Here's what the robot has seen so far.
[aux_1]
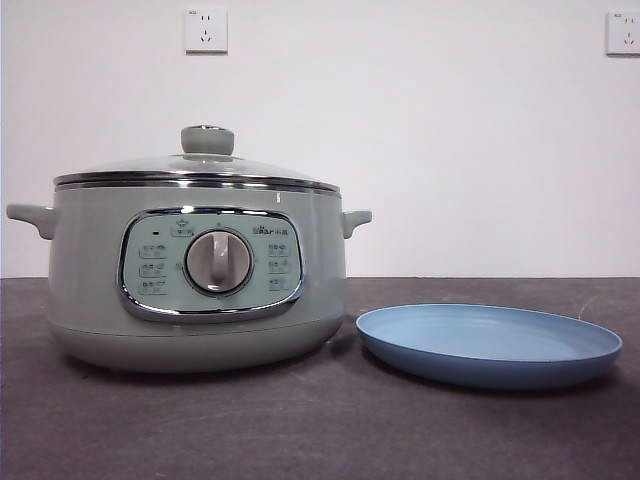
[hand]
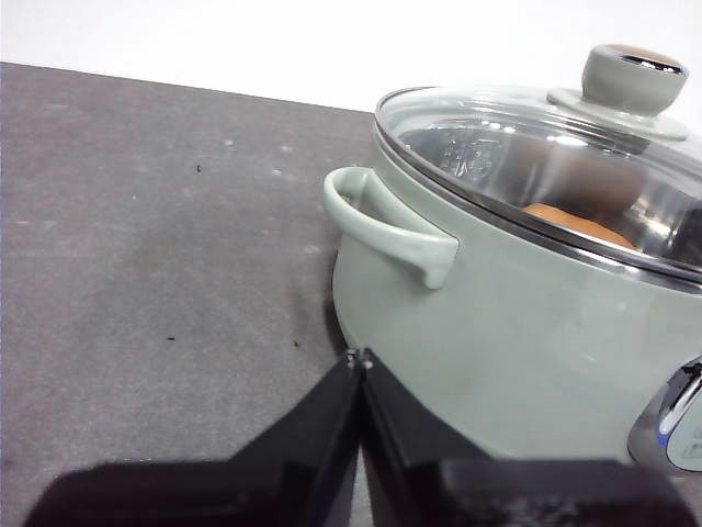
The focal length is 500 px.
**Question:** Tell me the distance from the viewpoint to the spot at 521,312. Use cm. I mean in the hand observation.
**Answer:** Approx. 18.3 cm

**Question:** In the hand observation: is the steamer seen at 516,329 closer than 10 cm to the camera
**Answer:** No

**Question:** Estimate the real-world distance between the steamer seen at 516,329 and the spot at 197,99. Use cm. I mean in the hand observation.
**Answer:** Approx. 60.6 cm

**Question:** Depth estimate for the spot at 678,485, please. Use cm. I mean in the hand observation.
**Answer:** Approx. 27.1 cm

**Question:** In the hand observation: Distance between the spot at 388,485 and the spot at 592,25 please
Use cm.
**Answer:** Approx. 84.2 cm

